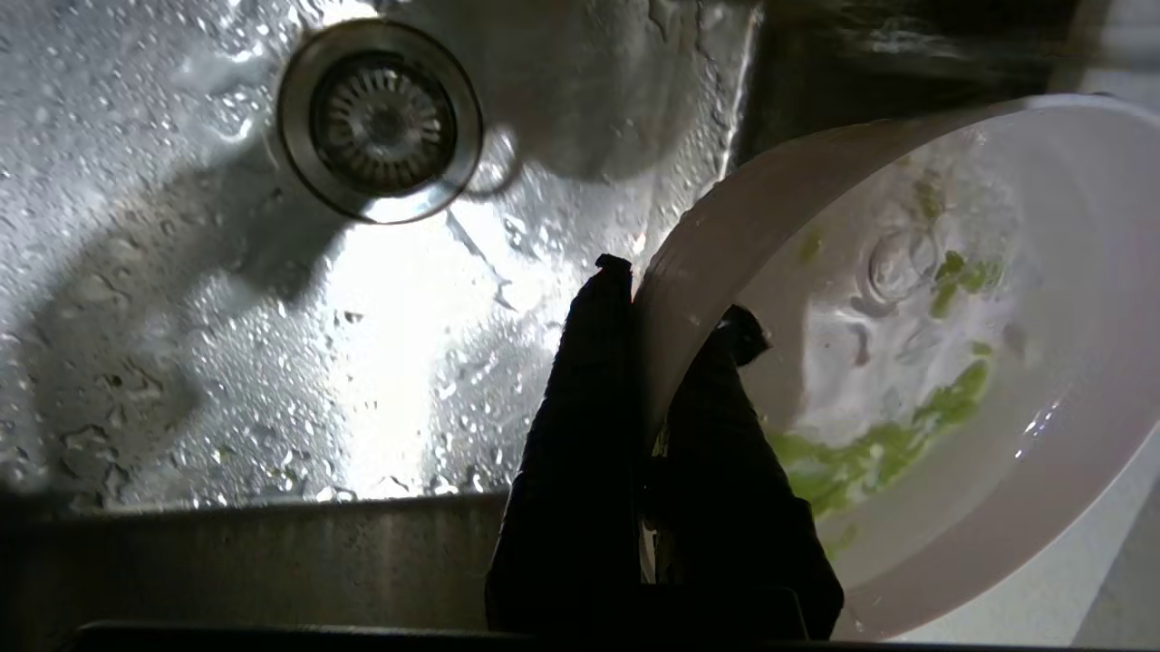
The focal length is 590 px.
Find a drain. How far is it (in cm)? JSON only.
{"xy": [381, 129], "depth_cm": 37.3}
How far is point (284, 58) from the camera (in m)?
0.34
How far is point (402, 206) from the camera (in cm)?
39.0
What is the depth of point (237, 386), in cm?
40.1
